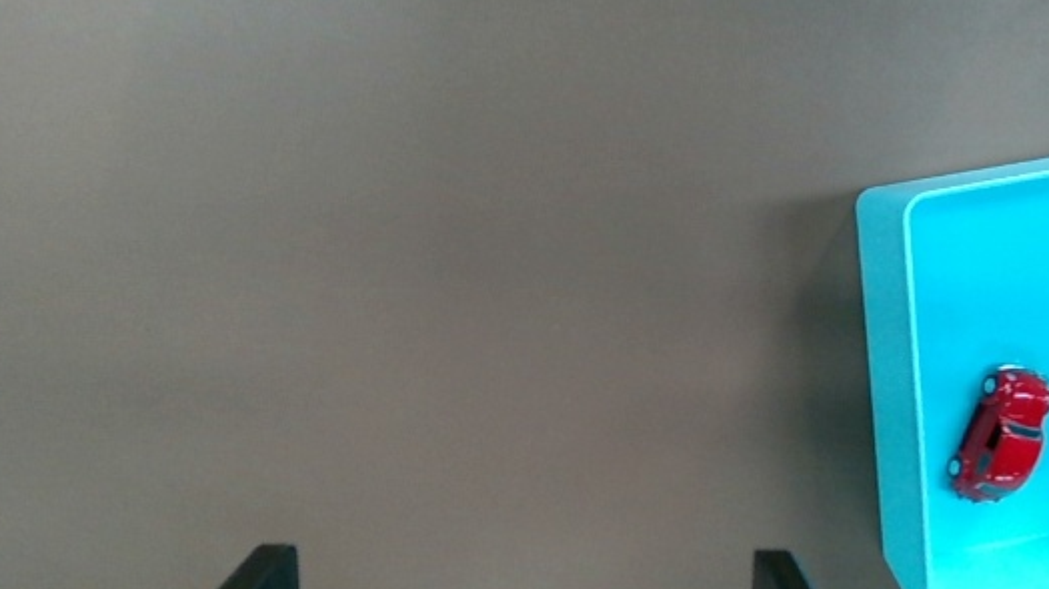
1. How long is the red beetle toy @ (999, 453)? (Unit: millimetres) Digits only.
101
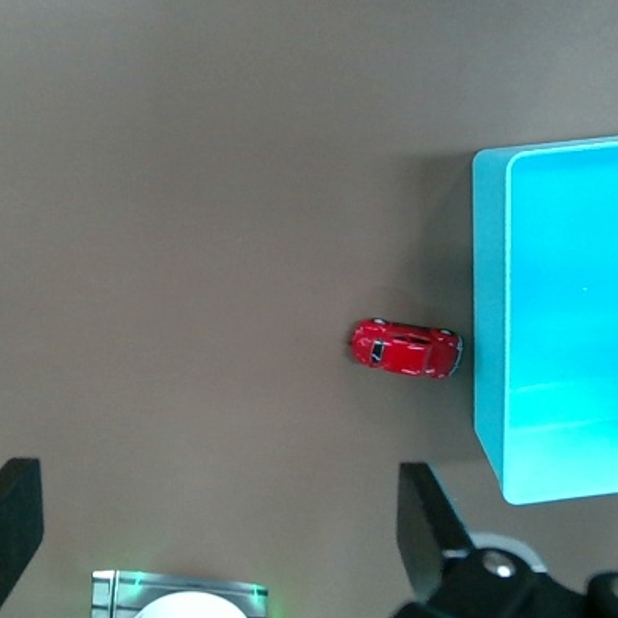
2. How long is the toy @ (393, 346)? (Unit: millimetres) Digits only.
102
